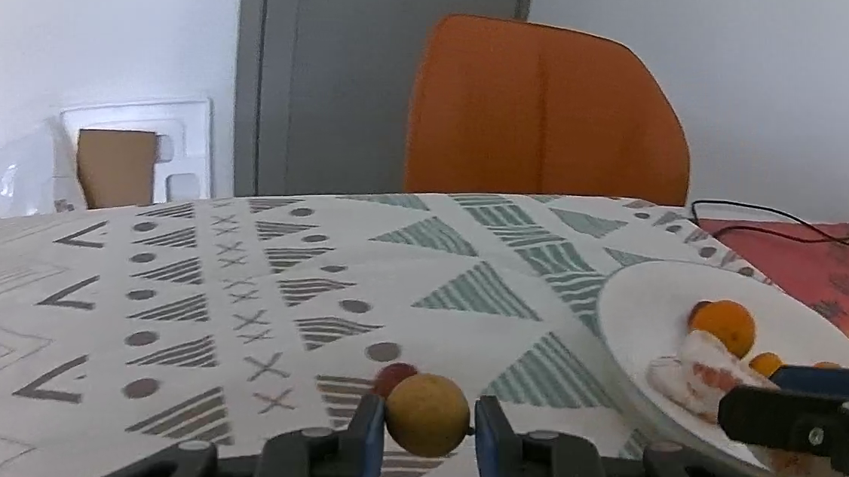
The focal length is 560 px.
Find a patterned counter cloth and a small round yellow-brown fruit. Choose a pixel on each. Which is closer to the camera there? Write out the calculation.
Patterned counter cloth: pixel (50, 350), depth: about 25.3 cm
Small round yellow-brown fruit: pixel (427, 407), depth: about 14.4 cm
Compare the depths: 14.4 < 25.3
Closer to the camera: small round yellow-brown fruit
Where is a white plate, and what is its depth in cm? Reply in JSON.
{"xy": [645, 301], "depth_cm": 33.9}
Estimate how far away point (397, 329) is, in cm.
31.8
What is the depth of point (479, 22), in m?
0.728
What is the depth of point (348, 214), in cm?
44.4
